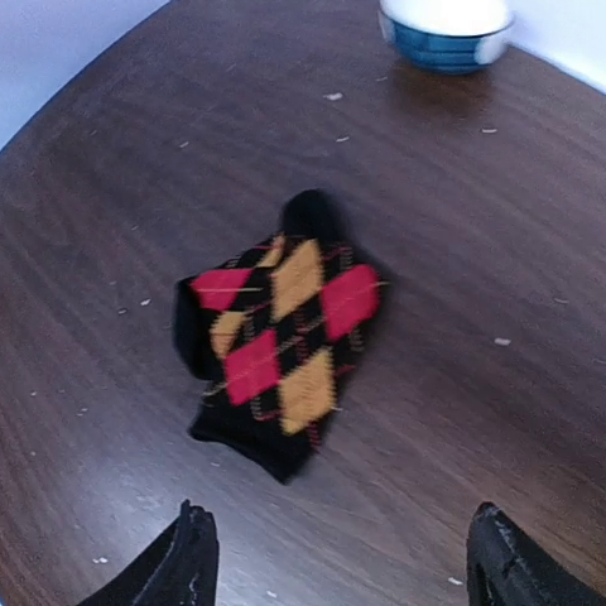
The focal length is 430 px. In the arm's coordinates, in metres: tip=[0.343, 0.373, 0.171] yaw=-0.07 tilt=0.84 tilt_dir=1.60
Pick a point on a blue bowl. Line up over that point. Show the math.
Blue bowl: pixel (441, 53)
Spot straight below the gripper: (371, 501)
Error right in the image ≈ 0.080 m
Error up in the image ≈ 0.320 m
Image right, in the arm's axes = (cos(yaw), sin(yaw)) = (cos(-0.07), sin(-0.07)) = (0.998, -0.070)
Image up, in the arm's axes = (-sin(yaw), cos(yaw)) = (0.070, 0.998)
Move = error right × image right + error up × image up = 0.080 × (0.998, -0.070) + 0.320 × (0.070, 0.998) = (0.102, 0.314) m
Goal = tip + move = (0.343, 0.373) + (0.102, 0.314) = (0.445, 0.687) m
Length of the move = √(0.102² + 0.314²) = 0.330 m
Lined up before the move (within 0.02 m)? 0.330 ≥ 0.02, so no
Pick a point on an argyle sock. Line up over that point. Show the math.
Argyle sock: pixel (274, 322)
Spot straight below the gripper: (371, 501)
Error right in the image ≈ -0.056 m
Error up in the image ≈ 0.110 m
Image right, in the arm's axes = (cos(yaw), sin(yaw)) = (cos(-0.07), sin(-0.07)) = (0.998, -0.070)
Image up, in the arm's axes = (-sin(yaw), cos(yaw)) = (0.070, 0.998)
Move = error right × image right + error up × image up = -0.056 × (0.998, -0.070) + 0.110 × (0.070, 0.998) = (-0.048, 0.114) m
Goal = tip + move = (0.343, 0.373) + (-0.048, 0.114) = (0.295, 0.487) m
Length of the move = √((-0.048)² + 0.114²) = 0.124 m
Lined up before the move (within 0.02 m)? 0.124 ≥ 0.02, so no
